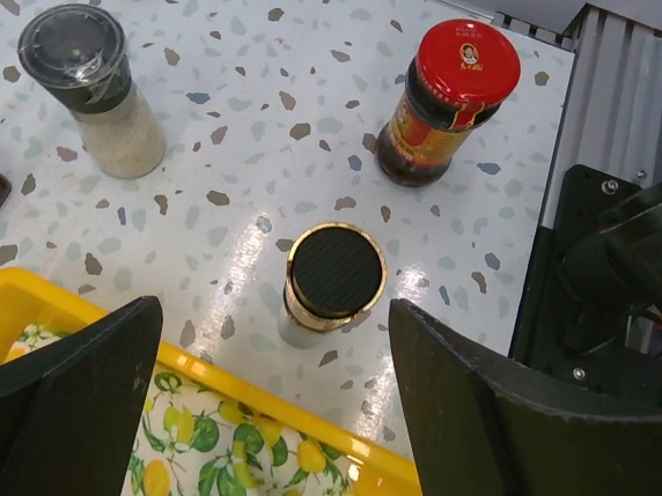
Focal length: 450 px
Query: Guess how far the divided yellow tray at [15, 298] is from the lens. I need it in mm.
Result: 301 mm.
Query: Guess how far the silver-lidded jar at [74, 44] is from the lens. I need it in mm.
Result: 269 mm.
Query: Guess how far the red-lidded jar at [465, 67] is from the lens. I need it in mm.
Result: 279 mm.
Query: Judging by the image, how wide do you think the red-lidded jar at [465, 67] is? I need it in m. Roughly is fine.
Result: 0.06 m.
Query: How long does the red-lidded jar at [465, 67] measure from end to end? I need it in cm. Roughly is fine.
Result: 14 cm.
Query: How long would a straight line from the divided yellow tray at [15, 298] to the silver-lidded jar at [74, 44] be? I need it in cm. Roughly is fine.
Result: 17 cm.
